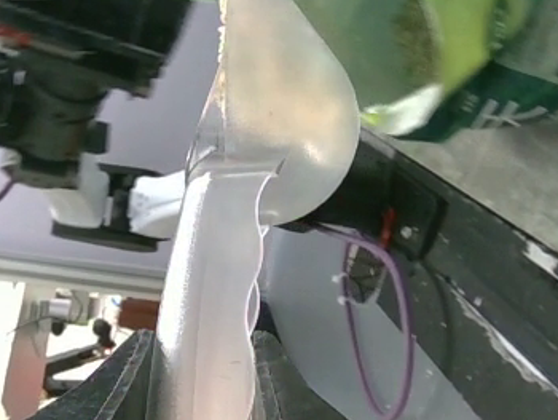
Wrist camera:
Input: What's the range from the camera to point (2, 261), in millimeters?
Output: I'd estimate 798mm.
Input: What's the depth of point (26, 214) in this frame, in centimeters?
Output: Roughly 81.3cm.
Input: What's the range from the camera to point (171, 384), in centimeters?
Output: Somewhere near 12.4cm.
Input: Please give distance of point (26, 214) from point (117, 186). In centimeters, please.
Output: approx 18.1cm
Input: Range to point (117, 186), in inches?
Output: It's about 28.2in away.
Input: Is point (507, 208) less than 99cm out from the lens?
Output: Yes
